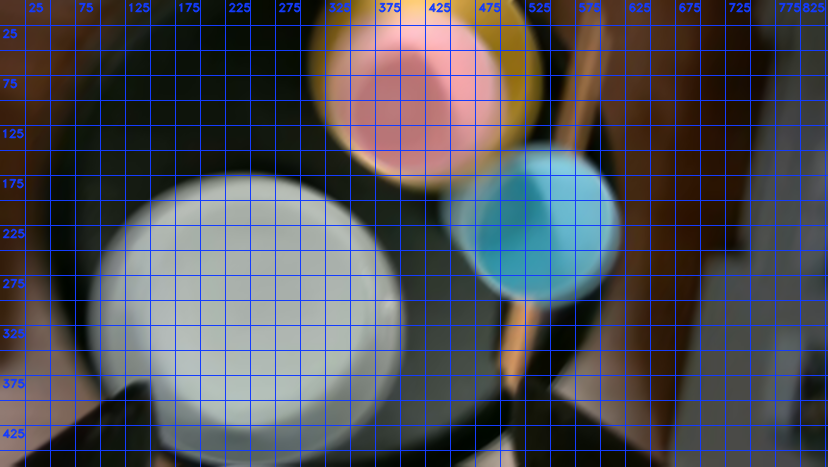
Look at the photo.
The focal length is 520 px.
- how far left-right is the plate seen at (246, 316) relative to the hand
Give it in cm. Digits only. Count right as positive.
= -6.2
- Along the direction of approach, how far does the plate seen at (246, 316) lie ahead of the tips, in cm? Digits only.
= 20.8
